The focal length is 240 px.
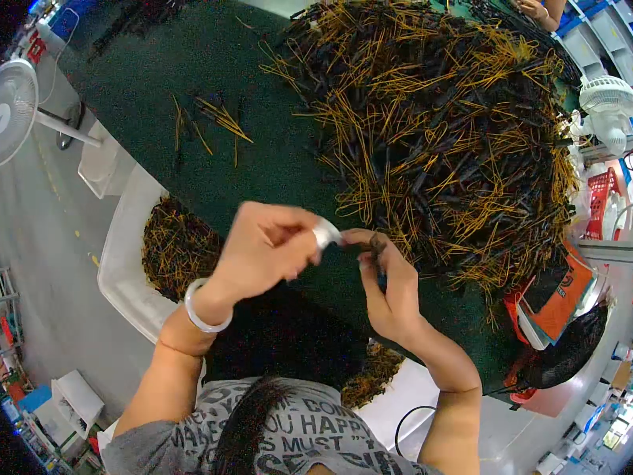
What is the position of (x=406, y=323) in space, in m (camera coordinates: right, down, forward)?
(0.096, 0.093, 0.236)

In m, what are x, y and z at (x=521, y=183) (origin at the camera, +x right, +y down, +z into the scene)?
(0.258, -0.067, 0.221)

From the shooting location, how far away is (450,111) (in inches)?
9.05

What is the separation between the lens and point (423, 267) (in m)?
0.347

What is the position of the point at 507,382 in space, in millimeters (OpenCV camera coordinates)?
(408, 326, 334)

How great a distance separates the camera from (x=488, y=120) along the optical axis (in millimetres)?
210

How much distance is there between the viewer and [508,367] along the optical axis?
0.336 meters

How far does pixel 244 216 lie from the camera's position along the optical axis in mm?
203

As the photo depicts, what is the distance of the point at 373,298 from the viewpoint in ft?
0.784

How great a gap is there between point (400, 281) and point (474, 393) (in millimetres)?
252

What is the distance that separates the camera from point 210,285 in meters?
0.219

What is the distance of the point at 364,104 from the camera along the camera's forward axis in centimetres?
30.6

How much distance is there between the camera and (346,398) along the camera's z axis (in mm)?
1090
